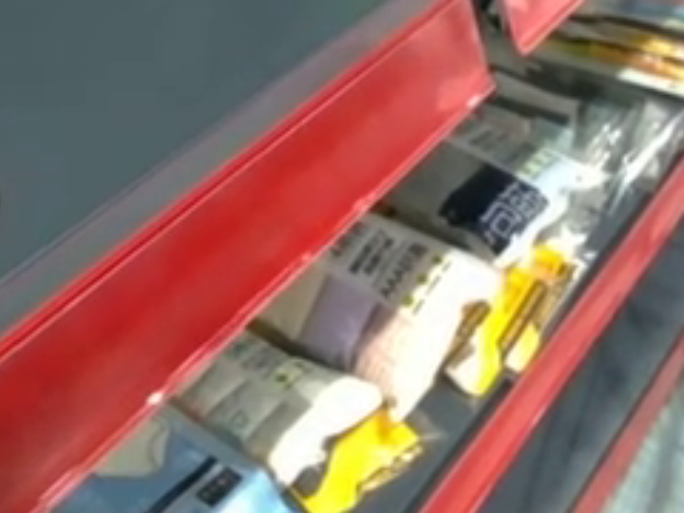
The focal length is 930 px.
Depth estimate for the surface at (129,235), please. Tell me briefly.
Roughly 21.9 centimeters from the viewpoint.
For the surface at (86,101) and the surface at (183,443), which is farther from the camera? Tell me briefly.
the surface at (183,443)
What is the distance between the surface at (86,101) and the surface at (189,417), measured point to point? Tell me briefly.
Close to 40.5 centimeters.
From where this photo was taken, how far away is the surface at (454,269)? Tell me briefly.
Roughly 67.2 centimeters from the viewpoint.
